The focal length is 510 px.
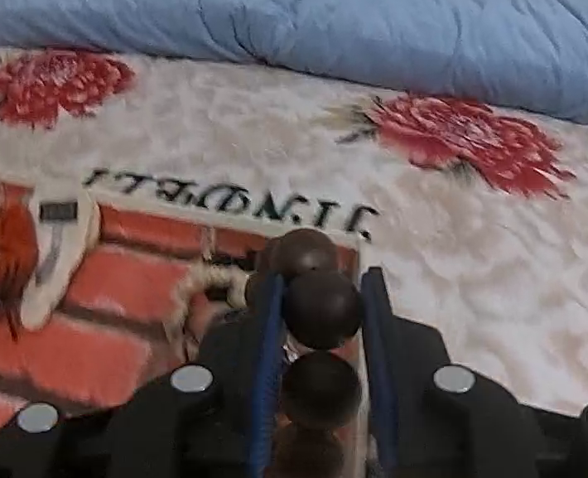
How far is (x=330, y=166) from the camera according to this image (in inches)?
20.51

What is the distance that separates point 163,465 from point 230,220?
0.337m

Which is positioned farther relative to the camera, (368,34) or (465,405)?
(368,34)

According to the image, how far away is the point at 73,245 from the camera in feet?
1.164

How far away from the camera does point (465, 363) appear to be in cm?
33.2

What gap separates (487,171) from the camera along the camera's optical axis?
541 mm

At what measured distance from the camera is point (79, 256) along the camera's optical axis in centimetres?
35.2

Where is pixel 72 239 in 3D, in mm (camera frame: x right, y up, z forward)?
(-164, -5, 356)

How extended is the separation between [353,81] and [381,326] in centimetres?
68.1

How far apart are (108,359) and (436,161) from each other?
0.402 meters

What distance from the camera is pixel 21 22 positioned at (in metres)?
0.717

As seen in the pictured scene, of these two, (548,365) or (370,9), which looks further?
(370,9)

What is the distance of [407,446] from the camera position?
0.227ft

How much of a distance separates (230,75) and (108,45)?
0.219 m

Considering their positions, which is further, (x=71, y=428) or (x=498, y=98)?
(x=498, y=98)

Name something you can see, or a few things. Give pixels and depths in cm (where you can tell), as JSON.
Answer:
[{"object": "white strap", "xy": [62, 253], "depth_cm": 34.9}, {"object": "dark wooden bead bracelet", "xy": [322, 390]}]

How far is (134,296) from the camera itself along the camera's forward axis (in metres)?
0.352

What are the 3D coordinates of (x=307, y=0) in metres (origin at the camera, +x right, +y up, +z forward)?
(0.019, 0.357, 0.710)
